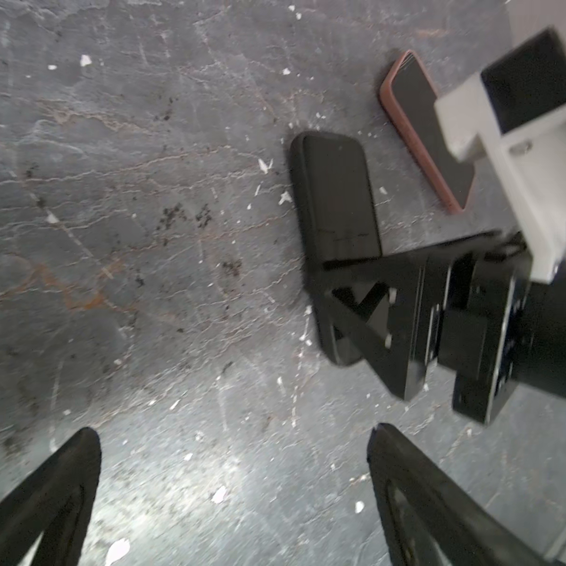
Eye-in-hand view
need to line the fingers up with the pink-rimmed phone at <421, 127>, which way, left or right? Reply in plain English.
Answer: Right, that's it.
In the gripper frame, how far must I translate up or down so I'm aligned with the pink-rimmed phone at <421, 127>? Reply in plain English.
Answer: Jog 66 millimeters up.
